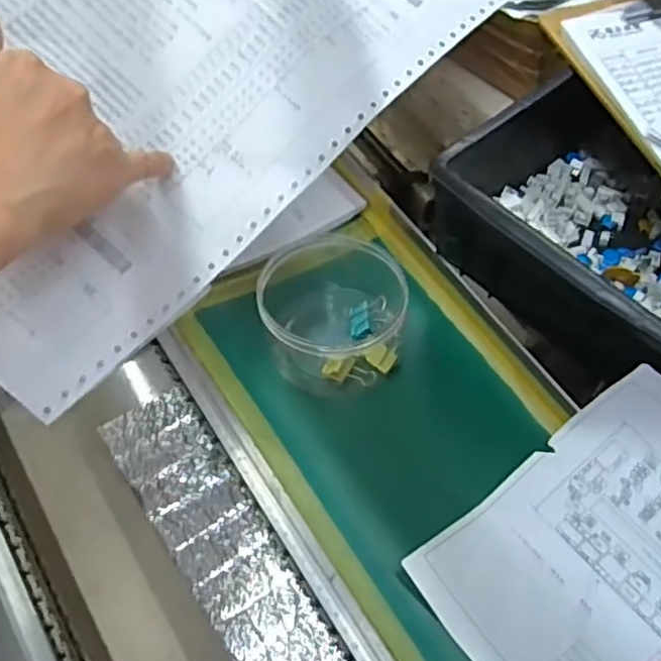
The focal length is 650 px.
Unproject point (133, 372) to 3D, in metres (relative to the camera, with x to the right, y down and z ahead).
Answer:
(-0.162, 0.041, 0.586)

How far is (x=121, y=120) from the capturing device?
451 millimetres

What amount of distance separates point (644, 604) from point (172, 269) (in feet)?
1.13

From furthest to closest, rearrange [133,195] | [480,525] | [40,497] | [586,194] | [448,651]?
1. [40,497]
2. [586,194]
3. [133,195]
4. [480,525]
5. [448,651]

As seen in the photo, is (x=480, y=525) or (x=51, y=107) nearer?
(x=51, y=107)

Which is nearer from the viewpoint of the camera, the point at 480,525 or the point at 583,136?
the point at 480,525

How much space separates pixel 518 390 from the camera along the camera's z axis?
17.25 inches

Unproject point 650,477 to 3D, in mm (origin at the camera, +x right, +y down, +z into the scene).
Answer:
(195, 90, 367)

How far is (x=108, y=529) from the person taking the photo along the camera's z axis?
1.715 ft

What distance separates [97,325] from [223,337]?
10.4 centimetres

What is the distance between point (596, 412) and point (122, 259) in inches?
11.87

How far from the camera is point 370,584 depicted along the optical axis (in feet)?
1.21

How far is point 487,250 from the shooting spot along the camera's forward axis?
0.43 meters

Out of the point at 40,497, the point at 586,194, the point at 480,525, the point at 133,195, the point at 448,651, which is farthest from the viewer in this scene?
the point at 40,497

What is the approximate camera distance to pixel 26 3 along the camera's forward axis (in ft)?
1.52

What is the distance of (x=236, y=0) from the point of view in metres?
0.46

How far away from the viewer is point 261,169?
449 millimetres

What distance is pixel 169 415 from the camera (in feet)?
1.88

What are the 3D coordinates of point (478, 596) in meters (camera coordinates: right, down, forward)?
(0.088, 0.159, 0.362)

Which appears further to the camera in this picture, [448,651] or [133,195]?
[133,195]

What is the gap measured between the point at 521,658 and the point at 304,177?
325 millimetres

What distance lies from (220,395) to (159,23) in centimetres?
23.7

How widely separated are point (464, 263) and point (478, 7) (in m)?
0.19
